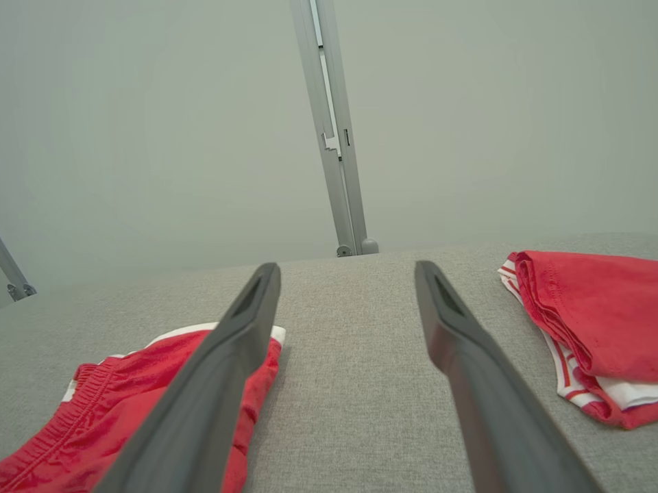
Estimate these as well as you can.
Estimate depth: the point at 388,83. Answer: Roughly 67.1 cm.
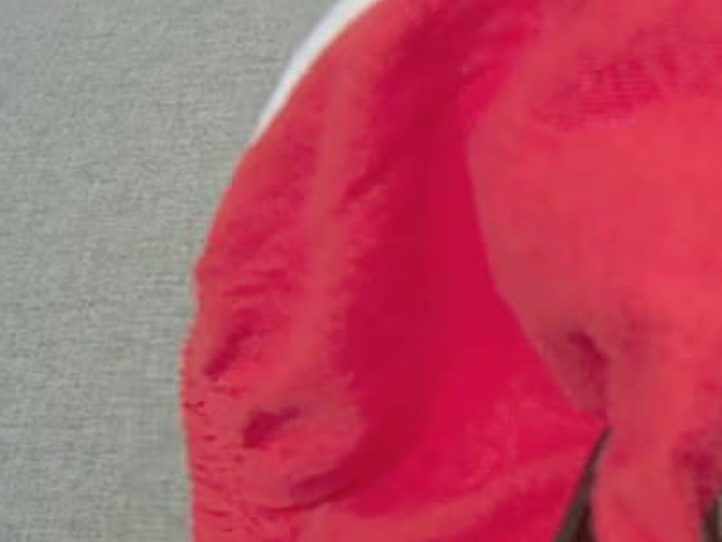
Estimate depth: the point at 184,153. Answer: Roughly 29.2 cm.
